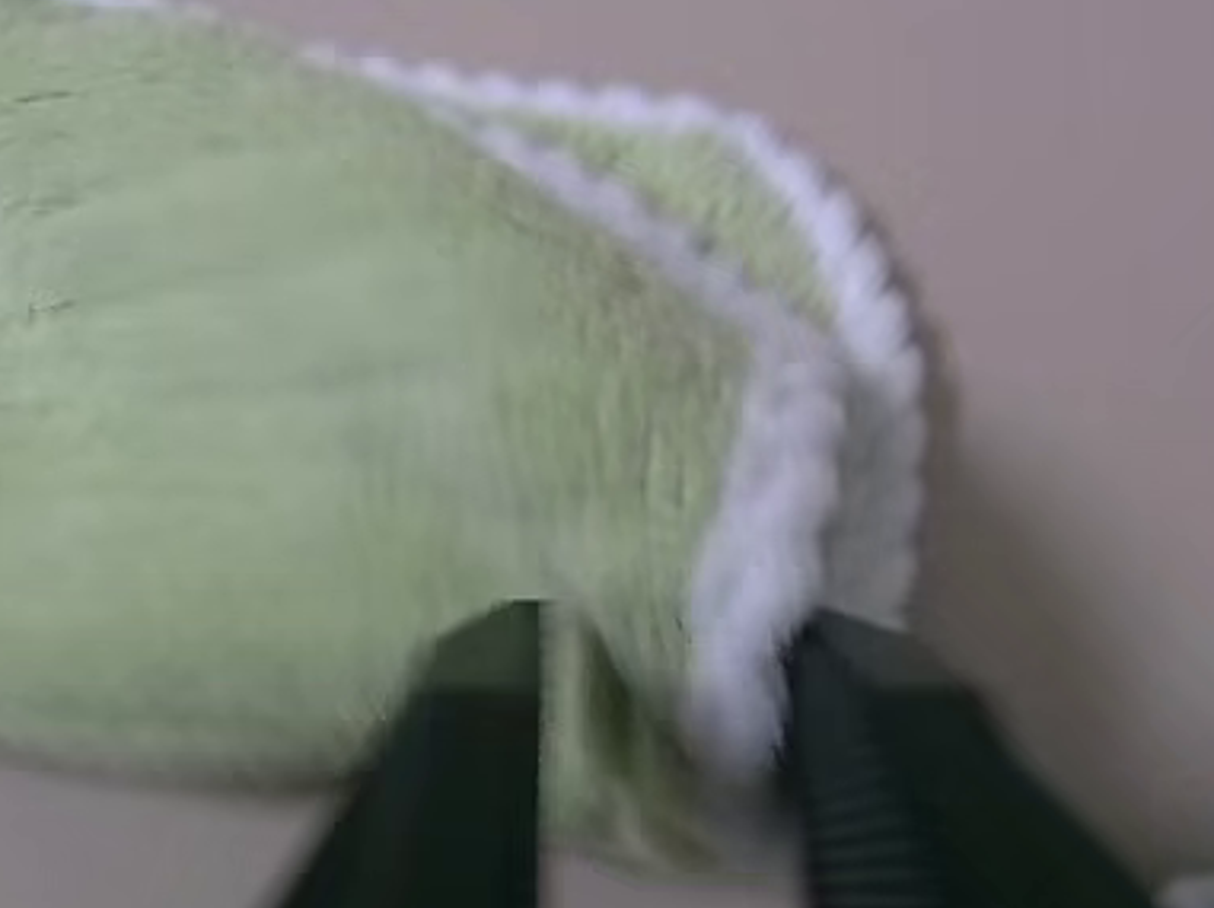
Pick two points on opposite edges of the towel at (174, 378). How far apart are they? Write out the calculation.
Actual size ≈ 8.1 cm
Endpoints: (65, 763), (272, 37)
Apparent size = √((272 − 65)² + (763 − 37)²) = 755 px
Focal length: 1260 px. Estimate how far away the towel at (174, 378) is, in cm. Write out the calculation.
Distance = focal length × actual size / apparent size = 1260 × 8.1 / 755 = 13.5 cm
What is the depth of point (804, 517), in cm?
9.3
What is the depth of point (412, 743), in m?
0.077
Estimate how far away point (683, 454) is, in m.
0.102
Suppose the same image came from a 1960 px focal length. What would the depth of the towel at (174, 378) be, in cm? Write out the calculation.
Distance = focal length × actual size / apparent size = 1960 × 8.1 / 755 = 21.0 cm
